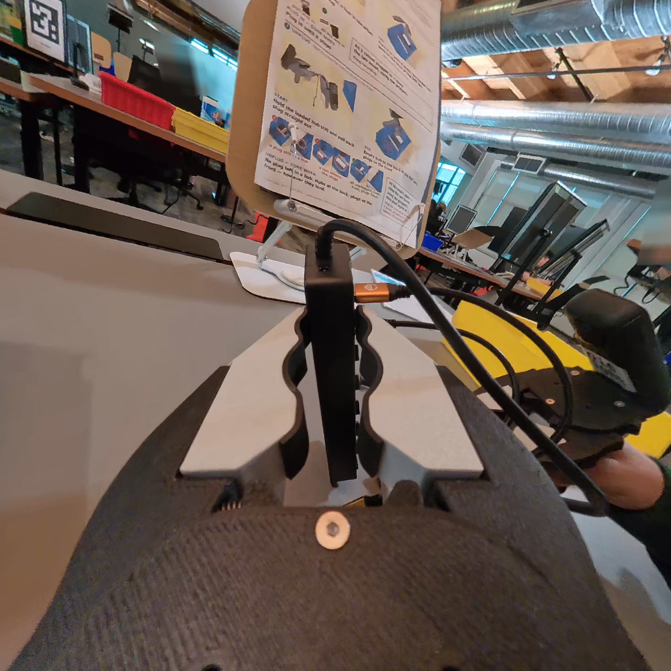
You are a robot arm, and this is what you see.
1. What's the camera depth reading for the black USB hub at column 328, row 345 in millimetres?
131 millimetres
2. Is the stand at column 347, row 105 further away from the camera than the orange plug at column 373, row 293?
yes
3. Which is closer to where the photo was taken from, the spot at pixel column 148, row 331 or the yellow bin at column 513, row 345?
the spot at pixel column 148, row 331
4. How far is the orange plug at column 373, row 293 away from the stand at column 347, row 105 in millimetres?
370 millimetres
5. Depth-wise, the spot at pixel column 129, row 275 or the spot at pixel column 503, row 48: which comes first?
the spot at pixel column 129, row 275
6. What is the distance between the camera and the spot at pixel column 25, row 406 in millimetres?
180 millimetres
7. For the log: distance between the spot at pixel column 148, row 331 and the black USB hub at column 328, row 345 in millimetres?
230 millimetres
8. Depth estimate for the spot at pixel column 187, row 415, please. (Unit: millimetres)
77 millimetres
